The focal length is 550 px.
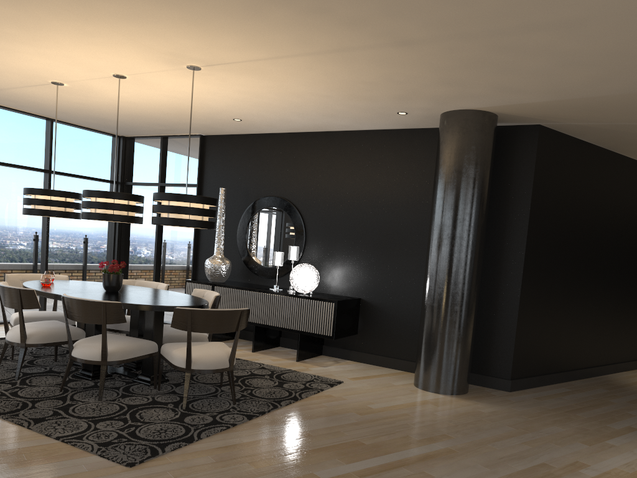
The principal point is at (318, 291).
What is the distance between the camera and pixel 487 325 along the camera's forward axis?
5.81 metres

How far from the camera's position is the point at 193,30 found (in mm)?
3714

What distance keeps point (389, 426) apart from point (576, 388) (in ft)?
9.82

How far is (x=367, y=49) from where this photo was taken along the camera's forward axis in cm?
381

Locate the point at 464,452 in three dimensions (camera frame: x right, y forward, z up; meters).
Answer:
(1.03, 3.86, -1.13)

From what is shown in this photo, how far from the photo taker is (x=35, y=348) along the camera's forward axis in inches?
230

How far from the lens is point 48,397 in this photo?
4.26 metres

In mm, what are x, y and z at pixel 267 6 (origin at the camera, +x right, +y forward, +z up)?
(-303, 3239, 1681)

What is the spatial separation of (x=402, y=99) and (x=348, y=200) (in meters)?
1.74

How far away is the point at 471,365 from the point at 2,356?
4.40 meters

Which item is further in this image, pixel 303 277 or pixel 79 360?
pixel 303 277

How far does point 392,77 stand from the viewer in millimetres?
4383

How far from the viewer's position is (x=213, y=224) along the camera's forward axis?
4589 millimetres

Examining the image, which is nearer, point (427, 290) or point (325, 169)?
point (427, 290)

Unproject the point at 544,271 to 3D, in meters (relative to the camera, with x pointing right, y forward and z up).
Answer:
(2.42, 5.87, 0.21)

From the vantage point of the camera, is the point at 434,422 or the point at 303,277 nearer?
the point at 434,422

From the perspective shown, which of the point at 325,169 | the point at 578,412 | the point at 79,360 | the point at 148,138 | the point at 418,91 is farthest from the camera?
the point at 148,138

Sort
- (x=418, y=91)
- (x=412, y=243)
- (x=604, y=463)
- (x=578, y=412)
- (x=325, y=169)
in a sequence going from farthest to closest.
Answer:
(x=325, y=169), (x=412, y=243), (x=578, y=412), (x=418, y=91), (x=604, y=463)

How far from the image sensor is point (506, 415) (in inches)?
191

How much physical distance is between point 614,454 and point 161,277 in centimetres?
623

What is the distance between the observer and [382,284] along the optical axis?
6.39 metres

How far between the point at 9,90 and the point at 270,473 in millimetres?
5195

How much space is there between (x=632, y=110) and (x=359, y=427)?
141 inches
